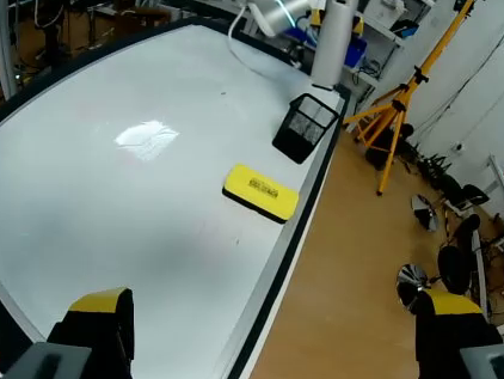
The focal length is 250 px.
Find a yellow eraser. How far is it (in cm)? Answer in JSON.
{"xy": [253, 190], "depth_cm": 36.5}
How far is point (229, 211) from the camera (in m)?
0.36
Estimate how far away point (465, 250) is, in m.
1.81
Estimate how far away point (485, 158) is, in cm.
220.1
